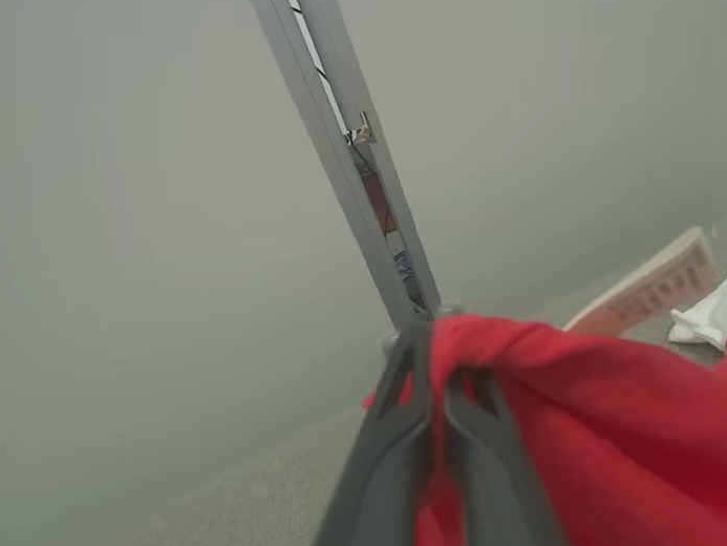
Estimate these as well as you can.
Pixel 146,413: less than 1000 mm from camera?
Yes.
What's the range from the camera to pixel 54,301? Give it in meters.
0.544
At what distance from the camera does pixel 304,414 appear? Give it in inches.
26.0
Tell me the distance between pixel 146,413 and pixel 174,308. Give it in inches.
5.2
